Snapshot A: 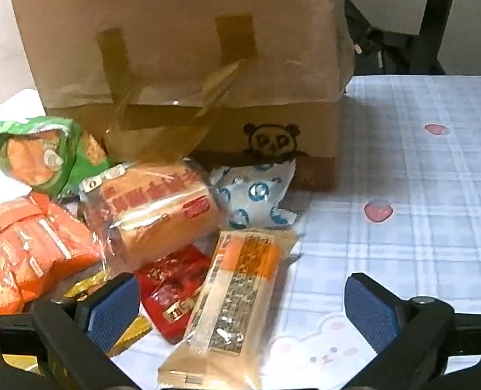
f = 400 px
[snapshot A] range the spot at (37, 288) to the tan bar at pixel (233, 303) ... 148 millimeters.
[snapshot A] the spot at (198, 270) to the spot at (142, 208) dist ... 60 millimeters.
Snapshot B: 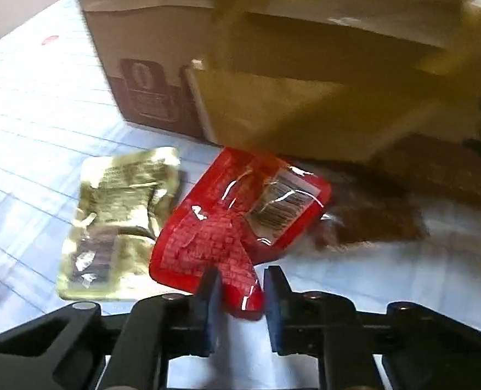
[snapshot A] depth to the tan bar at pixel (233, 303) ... 242 millimeters.
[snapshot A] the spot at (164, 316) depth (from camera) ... 265 millimeters.
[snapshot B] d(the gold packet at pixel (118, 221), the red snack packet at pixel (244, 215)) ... 71 millimeters.
